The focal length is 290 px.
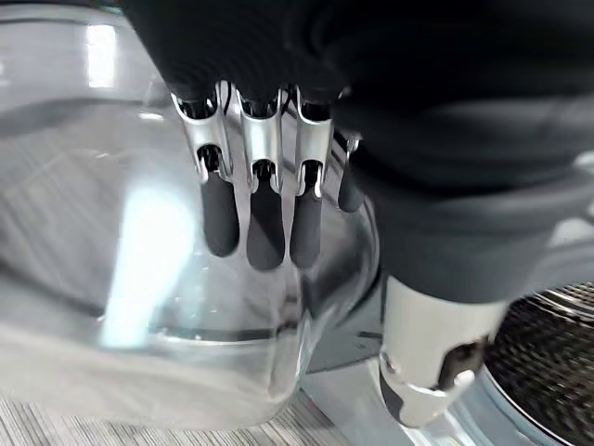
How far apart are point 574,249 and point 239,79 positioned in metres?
0.184

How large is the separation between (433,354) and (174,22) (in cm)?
10.5

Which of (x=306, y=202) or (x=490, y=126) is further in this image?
(x=306, y=202)

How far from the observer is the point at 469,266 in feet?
0.211

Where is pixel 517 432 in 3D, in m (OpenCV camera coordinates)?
(0.234, 0.210, 0.313)

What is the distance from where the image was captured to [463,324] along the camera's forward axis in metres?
0.074

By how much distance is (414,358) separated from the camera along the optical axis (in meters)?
0.085

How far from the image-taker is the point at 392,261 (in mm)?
74

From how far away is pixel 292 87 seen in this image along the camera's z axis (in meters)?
0.095

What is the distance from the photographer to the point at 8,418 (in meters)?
0.435

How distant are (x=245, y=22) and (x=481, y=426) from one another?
1.382ft

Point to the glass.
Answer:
(111, 307)

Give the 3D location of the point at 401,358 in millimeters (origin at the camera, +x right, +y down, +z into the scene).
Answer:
(30, 36, 88)

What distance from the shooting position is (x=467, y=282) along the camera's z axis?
67mm

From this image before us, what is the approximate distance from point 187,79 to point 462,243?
89mm

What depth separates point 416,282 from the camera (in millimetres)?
73

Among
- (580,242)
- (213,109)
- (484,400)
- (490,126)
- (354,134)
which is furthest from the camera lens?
(484,400)

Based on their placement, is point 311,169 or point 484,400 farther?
point 484,400
